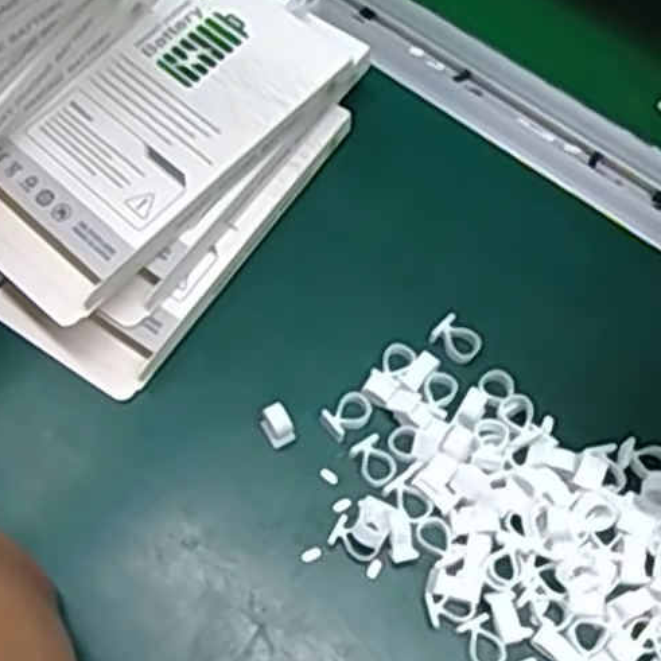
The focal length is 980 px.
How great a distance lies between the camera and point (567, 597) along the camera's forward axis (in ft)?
1.122

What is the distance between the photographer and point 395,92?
1.386 ft

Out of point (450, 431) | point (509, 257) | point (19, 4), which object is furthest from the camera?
point (509, 257)

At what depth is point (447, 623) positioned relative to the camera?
1.116 feet

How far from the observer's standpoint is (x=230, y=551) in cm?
35.2

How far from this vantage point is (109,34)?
1.265 feet

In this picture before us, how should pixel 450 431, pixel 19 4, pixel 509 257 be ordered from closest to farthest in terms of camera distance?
pixel 19 4 → pixel 450 431 → pixel 509 257

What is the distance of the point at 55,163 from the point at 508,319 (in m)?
0.182

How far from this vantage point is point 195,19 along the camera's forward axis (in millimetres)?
398

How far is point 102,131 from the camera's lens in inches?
14.69

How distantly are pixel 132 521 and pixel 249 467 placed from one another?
0.048 m

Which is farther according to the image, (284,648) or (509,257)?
(509,257)

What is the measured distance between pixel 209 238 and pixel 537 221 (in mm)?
132

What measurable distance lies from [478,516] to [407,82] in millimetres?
186

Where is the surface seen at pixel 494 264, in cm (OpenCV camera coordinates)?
(6.4, -2.5, 39.7)

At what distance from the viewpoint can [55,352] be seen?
0.380m

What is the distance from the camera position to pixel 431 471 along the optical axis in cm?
35.4

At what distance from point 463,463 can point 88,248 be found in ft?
0.510

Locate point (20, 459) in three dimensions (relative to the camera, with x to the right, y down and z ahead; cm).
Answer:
(-11.8, 4.9, 36.4)

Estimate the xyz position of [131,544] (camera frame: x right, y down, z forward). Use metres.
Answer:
(-0.073, 0.078, 0.350)

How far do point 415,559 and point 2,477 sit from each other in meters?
0.157

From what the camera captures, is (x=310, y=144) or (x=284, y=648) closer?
(x=284, y=648)
